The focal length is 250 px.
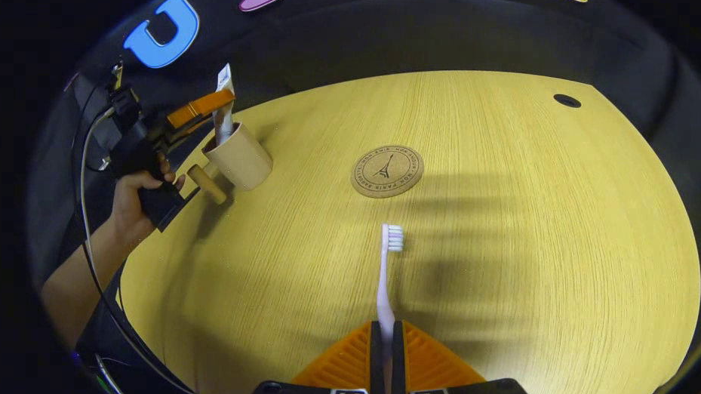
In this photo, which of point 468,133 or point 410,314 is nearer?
point 410,314

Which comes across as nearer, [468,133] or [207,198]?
[468,133]

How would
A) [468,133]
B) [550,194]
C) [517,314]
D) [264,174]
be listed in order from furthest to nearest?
[264,174] > [468,133] > [550,194] > [517,314]

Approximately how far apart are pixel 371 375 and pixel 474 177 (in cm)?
24.5

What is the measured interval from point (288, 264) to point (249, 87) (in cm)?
59.2

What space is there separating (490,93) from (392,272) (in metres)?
0.39

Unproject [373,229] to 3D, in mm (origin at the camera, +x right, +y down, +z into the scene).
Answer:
(23, 39, 249)

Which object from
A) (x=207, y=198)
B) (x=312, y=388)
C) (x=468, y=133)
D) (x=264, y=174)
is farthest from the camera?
(x=207, y=198)

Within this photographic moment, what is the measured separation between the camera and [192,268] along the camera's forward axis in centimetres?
31.6

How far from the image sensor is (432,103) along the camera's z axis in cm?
37.2

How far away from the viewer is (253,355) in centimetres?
19.5

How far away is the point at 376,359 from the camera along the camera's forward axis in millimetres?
85

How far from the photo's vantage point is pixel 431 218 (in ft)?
0.77

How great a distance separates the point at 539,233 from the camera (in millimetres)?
178

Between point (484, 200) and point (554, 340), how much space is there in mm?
176

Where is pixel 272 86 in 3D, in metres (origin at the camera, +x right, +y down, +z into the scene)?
(-0.222, -0.348, 0.579)

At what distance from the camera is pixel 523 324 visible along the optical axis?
13.4cm

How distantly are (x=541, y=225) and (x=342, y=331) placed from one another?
0.741ft

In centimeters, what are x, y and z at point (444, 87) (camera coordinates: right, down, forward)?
(17.1, -24.7, 39.9)

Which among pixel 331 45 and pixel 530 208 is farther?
pixel 331 45

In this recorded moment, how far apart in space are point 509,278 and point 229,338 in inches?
12.38

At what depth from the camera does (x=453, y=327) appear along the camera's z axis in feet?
0.52

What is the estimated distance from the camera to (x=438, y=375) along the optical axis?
0.07 meters
